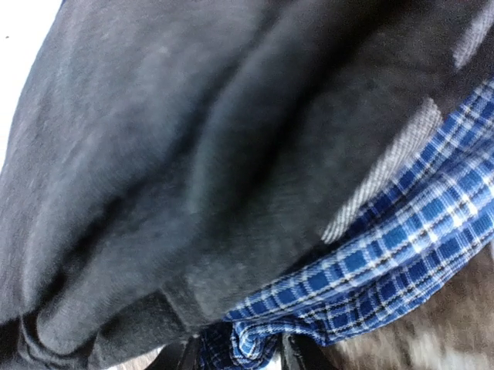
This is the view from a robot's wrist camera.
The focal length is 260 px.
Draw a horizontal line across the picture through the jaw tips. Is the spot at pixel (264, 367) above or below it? below
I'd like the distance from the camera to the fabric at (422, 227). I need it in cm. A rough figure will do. 6cm
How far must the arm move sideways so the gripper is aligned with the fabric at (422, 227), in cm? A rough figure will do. 5cm to the right
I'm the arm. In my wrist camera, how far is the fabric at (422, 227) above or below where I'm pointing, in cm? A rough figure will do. 5cm up
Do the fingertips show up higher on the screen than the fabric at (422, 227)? no
